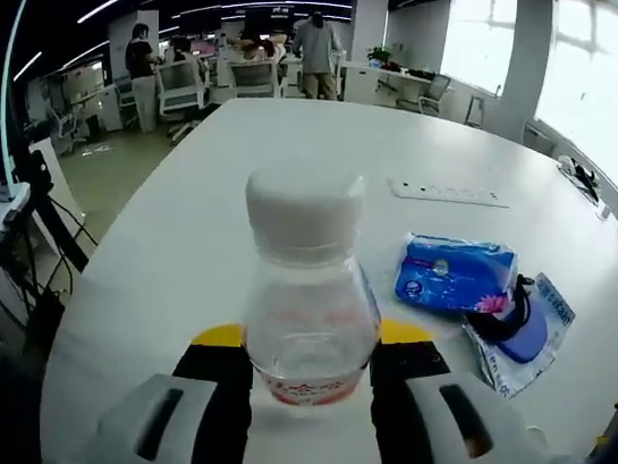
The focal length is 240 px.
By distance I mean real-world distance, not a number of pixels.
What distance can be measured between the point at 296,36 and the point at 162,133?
2.015 metres

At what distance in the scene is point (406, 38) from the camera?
3894mm

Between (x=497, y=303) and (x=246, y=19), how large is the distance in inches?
127.43

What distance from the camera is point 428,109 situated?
2.480 meters

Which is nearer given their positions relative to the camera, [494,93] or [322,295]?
[322,295]

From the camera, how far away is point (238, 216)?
1.034ft

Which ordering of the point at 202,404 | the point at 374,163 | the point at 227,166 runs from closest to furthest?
the point at 202,404 → the point at 227,166 → the point at 374,163

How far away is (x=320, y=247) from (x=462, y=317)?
0.765 ft

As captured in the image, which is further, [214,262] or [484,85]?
[484,85]

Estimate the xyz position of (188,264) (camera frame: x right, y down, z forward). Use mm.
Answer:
(-139, 39, 251)

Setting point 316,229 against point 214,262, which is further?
point 214,262

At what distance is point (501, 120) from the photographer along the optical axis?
44.36 inches

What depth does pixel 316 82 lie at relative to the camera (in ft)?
7.464

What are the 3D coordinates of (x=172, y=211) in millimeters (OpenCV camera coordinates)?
(-202, -28, 314)

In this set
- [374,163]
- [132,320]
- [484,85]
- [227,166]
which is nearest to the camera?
[132,320]

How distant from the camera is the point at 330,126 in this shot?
584 millimetres

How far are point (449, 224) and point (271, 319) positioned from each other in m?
0.344

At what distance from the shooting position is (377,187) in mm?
383

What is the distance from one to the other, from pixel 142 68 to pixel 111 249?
2.918 m

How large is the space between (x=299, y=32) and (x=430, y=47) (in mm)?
3248

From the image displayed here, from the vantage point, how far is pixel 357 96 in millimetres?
2682

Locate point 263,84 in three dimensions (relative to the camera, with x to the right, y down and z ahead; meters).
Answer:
(-0.427, -1.359, 1.892)

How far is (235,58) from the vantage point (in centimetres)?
160.6
